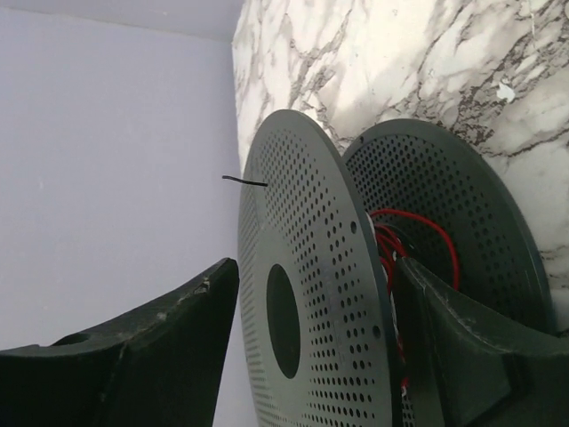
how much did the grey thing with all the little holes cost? can't tell from the photo
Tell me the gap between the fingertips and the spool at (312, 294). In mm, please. 12 millimeters
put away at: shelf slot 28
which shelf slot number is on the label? the label says shelf slot 28.
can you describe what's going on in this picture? two dark gripper fingers are around a grey object made of two round discs full of small holes, with some red strand between them. it's on a white marble-look surface with dark veins, and there's a plain pale area on the left.
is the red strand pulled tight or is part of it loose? part of it is loose
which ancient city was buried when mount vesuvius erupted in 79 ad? pompeii was buried by that eruption, along with nearby herculaneum.
